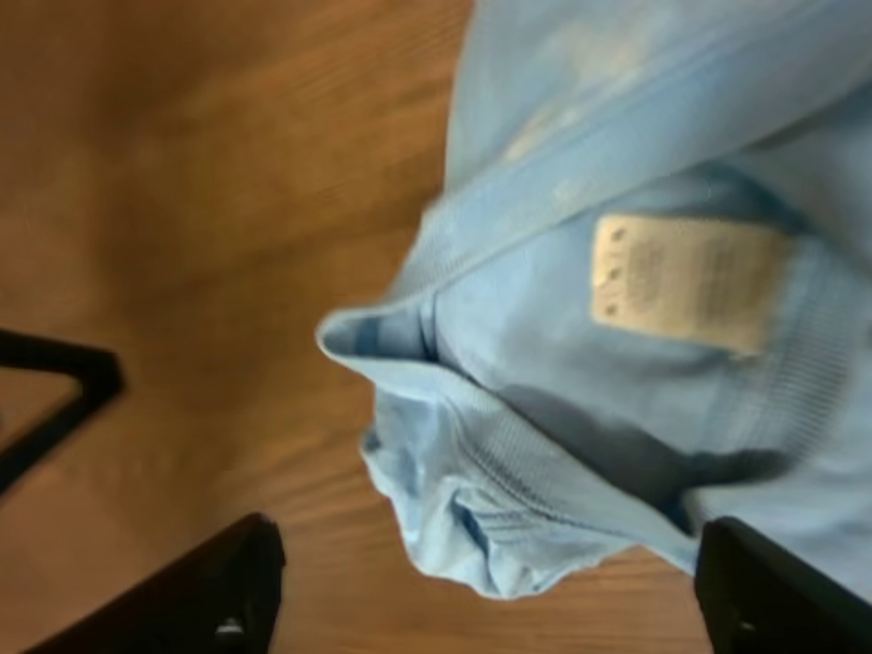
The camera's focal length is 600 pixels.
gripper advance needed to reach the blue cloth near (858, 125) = 0.086 m
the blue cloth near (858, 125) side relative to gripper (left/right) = right
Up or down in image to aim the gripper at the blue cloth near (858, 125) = up
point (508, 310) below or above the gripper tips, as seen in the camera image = above
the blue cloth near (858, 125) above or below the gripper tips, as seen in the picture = above
